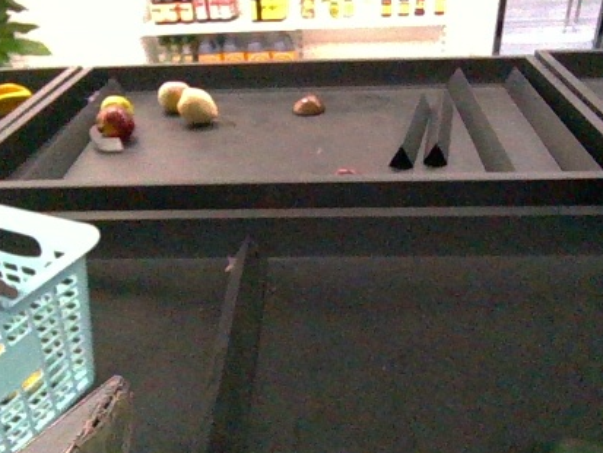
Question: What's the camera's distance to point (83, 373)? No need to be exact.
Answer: 0.61 meters

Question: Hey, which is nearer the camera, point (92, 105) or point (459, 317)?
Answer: point (459, 317)

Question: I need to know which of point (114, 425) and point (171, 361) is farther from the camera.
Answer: point (171, 361)

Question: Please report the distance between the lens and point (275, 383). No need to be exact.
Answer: 0.66 meters

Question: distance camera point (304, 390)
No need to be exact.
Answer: 0.65 meters

